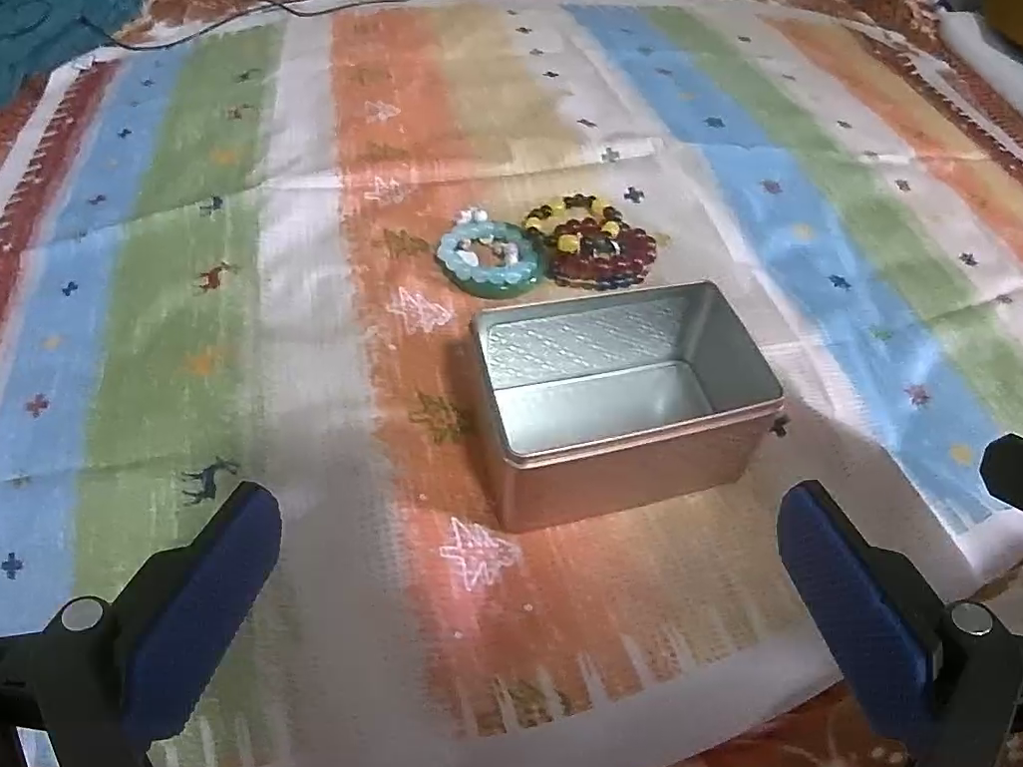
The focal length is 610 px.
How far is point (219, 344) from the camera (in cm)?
35.3
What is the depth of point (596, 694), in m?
0.231
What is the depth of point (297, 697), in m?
0.216
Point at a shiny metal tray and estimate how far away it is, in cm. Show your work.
Location: (620, 401)
Edges: (614, 294), (646, 502)
Apparent size = sqrt((646 - 614)**2 + (502 - 294)**2) = 210 px
Actual size ~ 11.1 cm
Depth = focal length * actual size / apparent size = 610 * 11.1 / 210 = 32.2 cm
